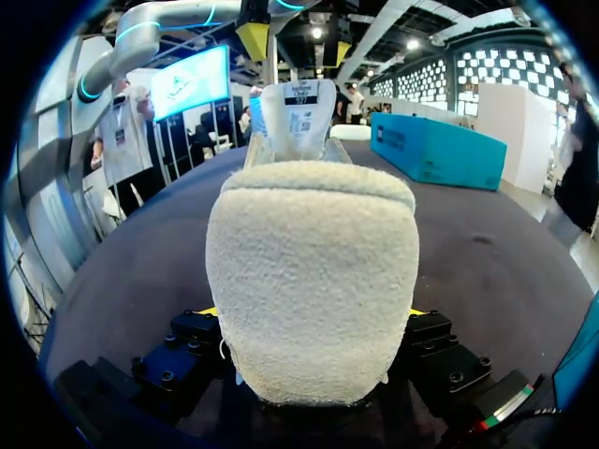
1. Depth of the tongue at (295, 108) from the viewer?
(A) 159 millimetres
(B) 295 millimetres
A
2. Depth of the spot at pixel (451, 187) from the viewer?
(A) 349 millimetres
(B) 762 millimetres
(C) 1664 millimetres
A
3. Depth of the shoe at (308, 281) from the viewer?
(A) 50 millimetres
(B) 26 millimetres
A
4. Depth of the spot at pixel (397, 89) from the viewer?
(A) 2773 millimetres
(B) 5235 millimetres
B
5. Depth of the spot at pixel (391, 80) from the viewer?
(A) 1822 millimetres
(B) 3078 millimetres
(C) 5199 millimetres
C
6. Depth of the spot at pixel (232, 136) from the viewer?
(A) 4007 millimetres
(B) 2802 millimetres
A
